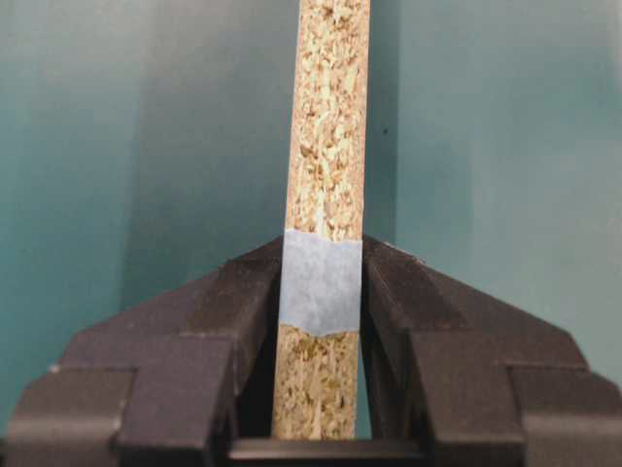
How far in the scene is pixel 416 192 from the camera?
167 mm

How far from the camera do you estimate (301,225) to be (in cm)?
10.4

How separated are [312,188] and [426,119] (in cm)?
8.0

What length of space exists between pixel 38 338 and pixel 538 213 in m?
0.137

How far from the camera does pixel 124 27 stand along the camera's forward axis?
0.183 meters

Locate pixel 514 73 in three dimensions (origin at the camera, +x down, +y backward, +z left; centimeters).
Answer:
(-4.4, -17.4, -6.1)

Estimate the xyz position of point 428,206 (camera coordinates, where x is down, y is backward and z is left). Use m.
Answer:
(-0.006, -0.167, -0.035)

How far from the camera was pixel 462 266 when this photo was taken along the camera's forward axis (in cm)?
16.4

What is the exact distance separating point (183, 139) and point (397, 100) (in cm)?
6.1

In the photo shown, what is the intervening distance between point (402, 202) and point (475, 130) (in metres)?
0.030

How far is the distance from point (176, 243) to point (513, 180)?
0.307 ft

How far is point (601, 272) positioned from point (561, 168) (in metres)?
0.030

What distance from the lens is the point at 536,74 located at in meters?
0.174

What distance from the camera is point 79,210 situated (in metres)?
0.168

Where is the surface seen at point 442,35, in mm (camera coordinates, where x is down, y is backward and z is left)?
(-55, -176, -41)

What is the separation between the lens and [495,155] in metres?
0.171

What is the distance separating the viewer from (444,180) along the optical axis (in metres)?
0.169

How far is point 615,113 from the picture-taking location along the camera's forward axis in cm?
17.3
